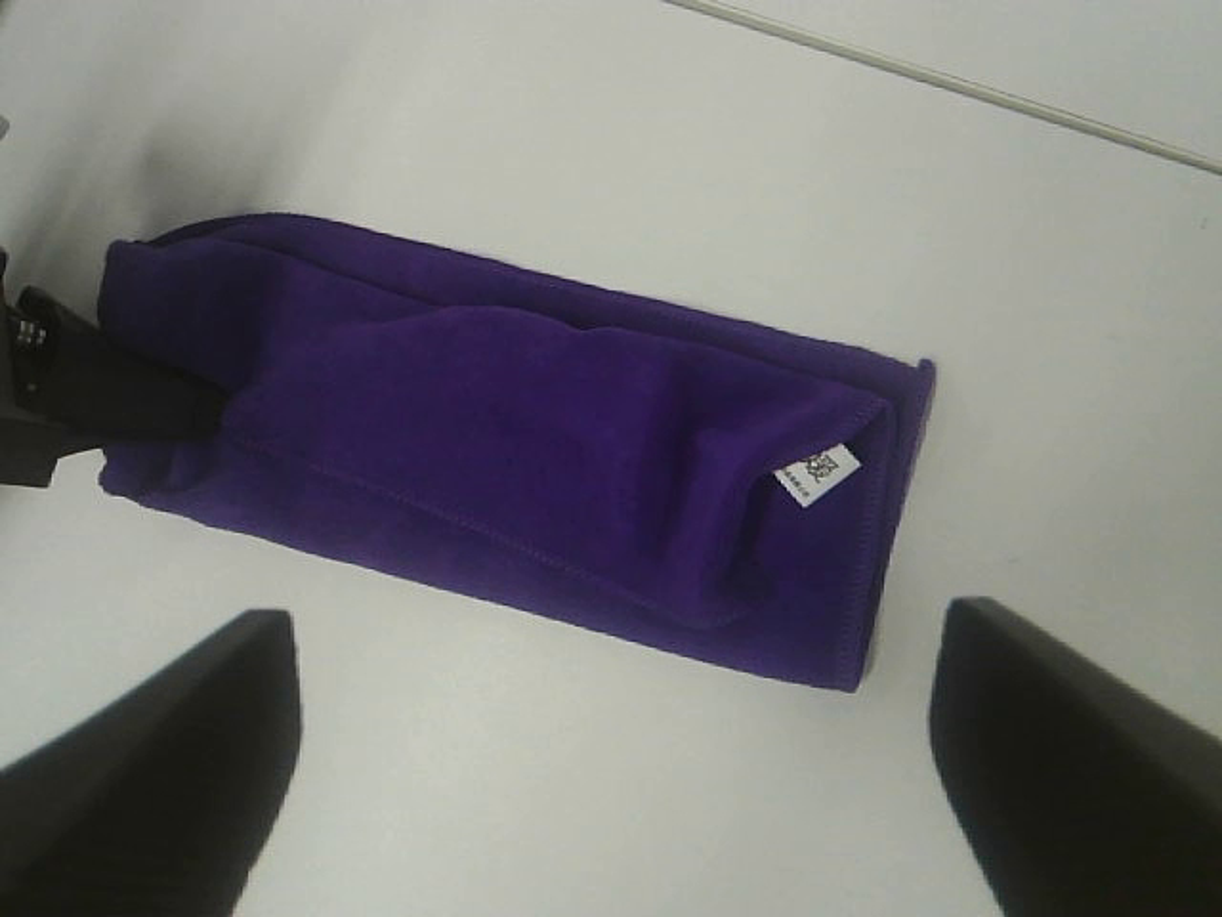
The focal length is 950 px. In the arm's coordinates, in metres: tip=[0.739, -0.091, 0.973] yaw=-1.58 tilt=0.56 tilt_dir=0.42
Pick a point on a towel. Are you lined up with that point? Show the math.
Towel: at (518, 449)
Where the gripper would land: (752, 605)
Gap right in the image ≈ -0.084 m
Gap up in the image ≈ 0.055 m
Image right, in the arm's axes = (cos(yaw), sin(yaw)) = (cos(-1.58), sin(-1.58)) = (-0.009, -1.000)
Image up, in the arm's axes = (-sin(yaw), cos(yaw)) = (1.000, -0.009)
Move = gap right · image right + gap up · image up = -0.084 · (-0.009, -1.000) + 0.055 · (1.000, -0.009) = (0.056, 0.084) m
Goal = tip + move = (0.739, -0.091) + (0.056, 0.084) = (0.795, -0.007) m
Distance to move = √(0.056² + 0.084²) = 0.101 m
Lined up (within 0.02 m)? 0.101 ≥ 0.02, so no
